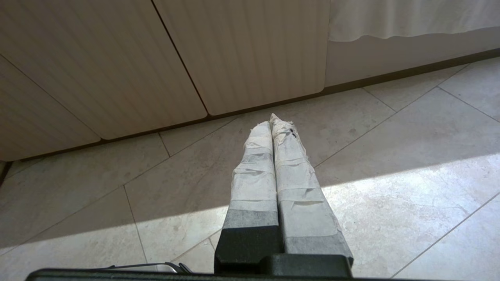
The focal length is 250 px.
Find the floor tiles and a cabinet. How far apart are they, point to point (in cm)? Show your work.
Floor tiles: at (390, 203), depth ≈ 68.1 cm
Cabinet: at (253, 47), depth ≈ 70.1 cm
Difference in the image plane ≈ 57.1 cm
Depth difference = 70.1 - 68.1 = 2.0 cm
Distance = √(difference in the image plane² + depth difference²) = √(57.1² + 2.0²) = 57.1 cm
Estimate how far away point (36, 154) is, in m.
0.97
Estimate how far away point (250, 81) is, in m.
0.81
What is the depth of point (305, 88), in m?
0.86
